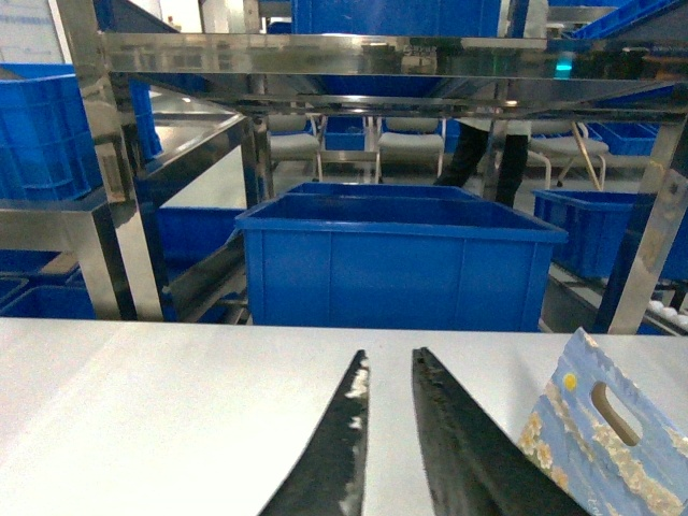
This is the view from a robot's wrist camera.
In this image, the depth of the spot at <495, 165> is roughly 117.6 centimeters.
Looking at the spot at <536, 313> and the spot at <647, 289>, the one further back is the spot at <536, 313>.
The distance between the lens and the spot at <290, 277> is 63.9 centimeters.
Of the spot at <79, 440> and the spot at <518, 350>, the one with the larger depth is the spot at <518, 350>.
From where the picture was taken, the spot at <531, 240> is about 60.2 centimeters away.
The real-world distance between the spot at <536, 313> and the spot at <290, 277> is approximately 37.0 centimeters.
